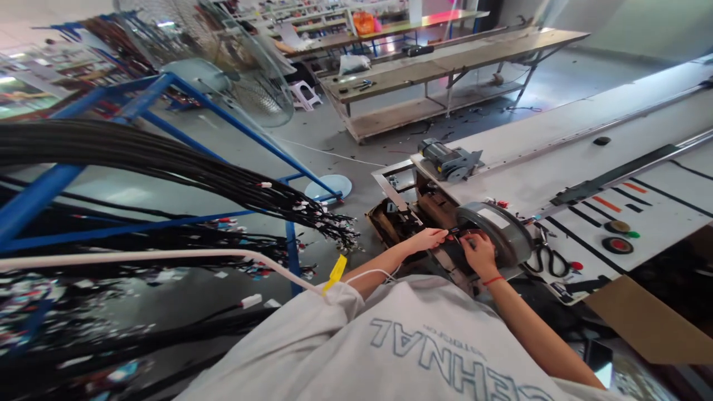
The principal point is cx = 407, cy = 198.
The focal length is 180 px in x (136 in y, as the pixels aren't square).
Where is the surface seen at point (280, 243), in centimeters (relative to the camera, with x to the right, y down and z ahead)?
(-73.9, 34.7, 102.4)

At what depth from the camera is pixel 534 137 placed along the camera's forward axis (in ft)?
2.616

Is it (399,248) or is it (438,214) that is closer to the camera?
(399,248)

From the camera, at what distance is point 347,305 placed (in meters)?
0.306

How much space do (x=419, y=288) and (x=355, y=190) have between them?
1.708m

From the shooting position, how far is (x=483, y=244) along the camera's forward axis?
1.348 ft

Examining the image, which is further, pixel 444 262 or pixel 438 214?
pixel 438 214

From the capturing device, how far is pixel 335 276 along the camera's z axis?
0.168 m

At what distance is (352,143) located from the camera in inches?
89.87

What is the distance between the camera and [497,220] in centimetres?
38.7

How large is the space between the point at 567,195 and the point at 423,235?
1.614 ft

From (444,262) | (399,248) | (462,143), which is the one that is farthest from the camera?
(462,143)

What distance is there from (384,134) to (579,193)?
2101 millimetres

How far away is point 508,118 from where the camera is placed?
241.4cm

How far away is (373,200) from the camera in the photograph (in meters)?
1.820

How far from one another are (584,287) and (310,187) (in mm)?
2172

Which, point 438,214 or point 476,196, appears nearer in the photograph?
point 476,196

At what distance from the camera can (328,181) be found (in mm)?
1849

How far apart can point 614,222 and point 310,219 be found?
1.116 m

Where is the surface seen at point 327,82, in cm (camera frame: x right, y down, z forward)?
(-70.7, -134.6, 155.6)

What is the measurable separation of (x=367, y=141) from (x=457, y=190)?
188.0 centimetres

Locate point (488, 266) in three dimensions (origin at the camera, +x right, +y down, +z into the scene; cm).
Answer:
(17.8, 19.9, 38.8)

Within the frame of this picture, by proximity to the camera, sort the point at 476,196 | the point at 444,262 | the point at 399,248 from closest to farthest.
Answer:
the point at 399,248 → the point at 444,262 → the point at 476,196
